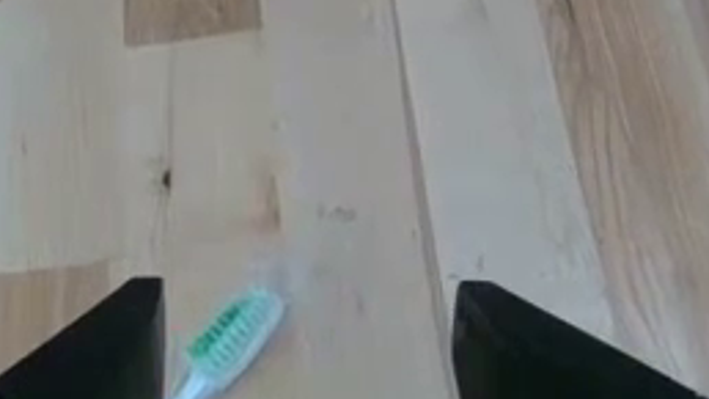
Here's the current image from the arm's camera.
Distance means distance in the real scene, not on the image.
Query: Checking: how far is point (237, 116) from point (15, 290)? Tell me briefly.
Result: The distance separating point (237, 116) and point (15, 290) is roughly 86 millimeters.
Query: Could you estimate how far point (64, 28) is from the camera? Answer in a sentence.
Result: In this image, the depth of point (64, 28) is roughly 291 millimeters.
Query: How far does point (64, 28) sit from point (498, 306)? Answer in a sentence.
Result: The vector from point (498, 306) to point (64, 28) has a length of 234 millimeters.
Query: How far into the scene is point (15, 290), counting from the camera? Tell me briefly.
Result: The camera's distance to point (15, 290) comes out to 257 millimeters.
